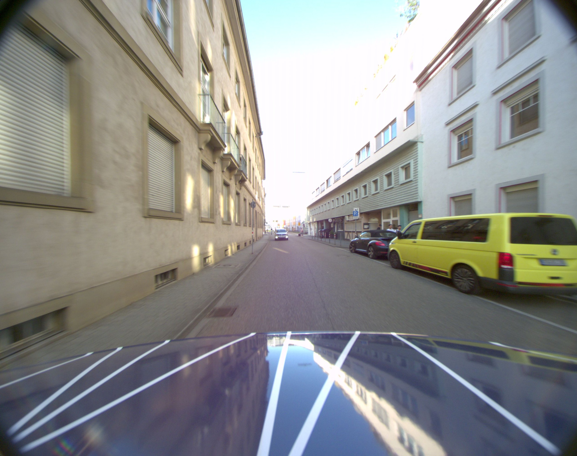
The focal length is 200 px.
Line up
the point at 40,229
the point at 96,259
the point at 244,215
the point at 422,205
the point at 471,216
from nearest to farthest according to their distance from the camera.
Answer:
the point at 40,229
the point at 96,259
the point at 471,216
the point at 422,205
the point at 244,215

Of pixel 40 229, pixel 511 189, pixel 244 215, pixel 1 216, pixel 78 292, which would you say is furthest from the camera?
pixel 244 215

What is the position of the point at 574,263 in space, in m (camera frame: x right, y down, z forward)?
(5.44, 0.63, 3.87)

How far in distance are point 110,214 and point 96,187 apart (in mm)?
485

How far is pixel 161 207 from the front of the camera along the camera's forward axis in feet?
17.2

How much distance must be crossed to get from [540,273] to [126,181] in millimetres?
8084

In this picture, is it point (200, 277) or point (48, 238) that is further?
point (200, 277)

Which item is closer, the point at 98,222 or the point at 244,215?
the point at 98,222

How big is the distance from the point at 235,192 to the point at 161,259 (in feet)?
26.7

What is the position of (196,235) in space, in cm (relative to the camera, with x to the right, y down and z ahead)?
(-316, 18, 687)

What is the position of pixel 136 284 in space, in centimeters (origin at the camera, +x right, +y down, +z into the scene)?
(-310, 109, 409)

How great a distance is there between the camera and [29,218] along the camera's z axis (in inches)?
93.6

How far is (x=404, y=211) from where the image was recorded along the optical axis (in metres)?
13.0

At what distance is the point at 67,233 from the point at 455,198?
12.4 m

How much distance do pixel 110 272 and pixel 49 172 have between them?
1.69 m

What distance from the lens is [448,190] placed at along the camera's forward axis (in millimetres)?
9560

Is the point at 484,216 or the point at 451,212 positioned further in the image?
the point at 451,212

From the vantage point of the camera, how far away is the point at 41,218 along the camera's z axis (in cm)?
248

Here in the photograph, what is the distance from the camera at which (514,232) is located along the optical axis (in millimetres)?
4016

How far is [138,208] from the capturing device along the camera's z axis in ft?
13.6

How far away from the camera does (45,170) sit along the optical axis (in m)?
2.73

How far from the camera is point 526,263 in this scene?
3.88 metres

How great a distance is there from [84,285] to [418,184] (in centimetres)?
1365
